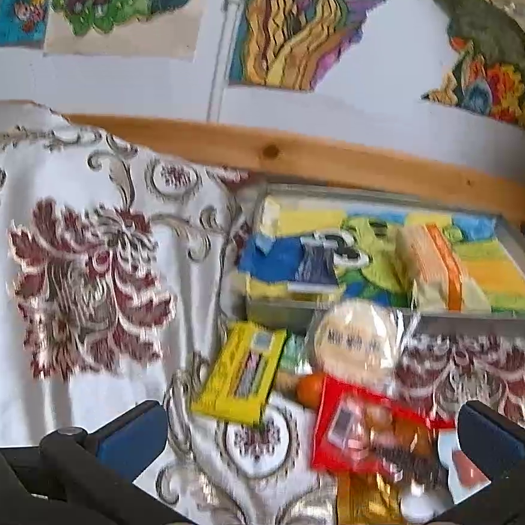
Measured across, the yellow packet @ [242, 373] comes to 5.1 centimetres.
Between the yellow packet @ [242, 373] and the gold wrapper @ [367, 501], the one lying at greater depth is the yellow packet.
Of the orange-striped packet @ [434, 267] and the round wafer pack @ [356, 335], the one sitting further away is the orange-striped packet.
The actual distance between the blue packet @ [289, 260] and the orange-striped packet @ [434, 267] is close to 16.4 centimetres.
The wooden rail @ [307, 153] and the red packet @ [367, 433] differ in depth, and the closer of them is the red packet.
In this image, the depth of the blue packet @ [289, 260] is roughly 50.5 centimetres.
